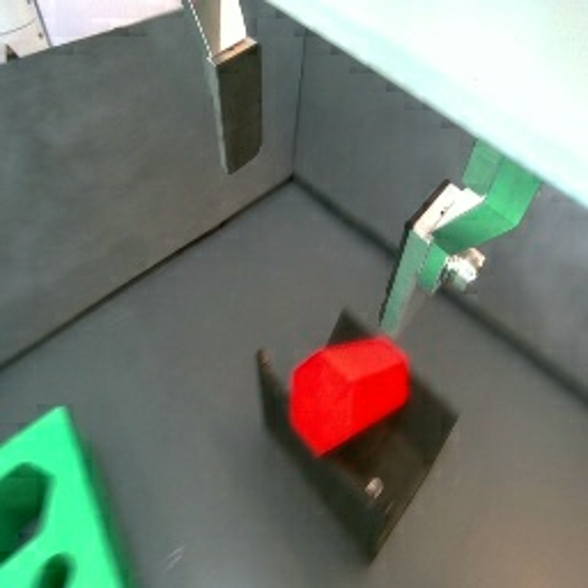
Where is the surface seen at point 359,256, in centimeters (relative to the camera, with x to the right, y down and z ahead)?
(8.8, -3.7, 44.0)

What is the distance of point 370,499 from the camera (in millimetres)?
216

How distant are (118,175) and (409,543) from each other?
40.1cm

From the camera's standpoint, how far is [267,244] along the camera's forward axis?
0.45 meters

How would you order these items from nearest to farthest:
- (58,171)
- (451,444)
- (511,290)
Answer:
(451,444)
(511,290)
(58,171)

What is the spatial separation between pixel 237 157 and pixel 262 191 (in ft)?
1.16

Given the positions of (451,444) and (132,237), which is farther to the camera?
(132,237)

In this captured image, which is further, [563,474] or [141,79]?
[141,79]

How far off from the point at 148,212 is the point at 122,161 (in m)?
0.05

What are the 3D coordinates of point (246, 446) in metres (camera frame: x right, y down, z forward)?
(-0.034, 0.097, 0.308)

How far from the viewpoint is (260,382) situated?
0.930ft

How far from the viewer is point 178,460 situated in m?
0.30

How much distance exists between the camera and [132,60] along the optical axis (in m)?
0.42

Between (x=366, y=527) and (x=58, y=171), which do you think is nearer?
(x=366, y=527)

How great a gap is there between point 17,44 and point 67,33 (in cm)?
10.2

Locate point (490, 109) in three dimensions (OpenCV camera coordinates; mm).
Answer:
(37, -25, 64)

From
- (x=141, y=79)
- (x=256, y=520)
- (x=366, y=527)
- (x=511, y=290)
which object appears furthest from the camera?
(x=141, y=79)

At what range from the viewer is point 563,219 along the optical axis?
34.3 centimetres

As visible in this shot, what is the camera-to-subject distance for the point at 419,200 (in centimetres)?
41.9

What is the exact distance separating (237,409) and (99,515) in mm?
124

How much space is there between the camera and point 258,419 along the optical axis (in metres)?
0.32

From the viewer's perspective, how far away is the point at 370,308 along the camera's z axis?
1.285 ft

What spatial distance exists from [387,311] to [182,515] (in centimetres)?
22.5
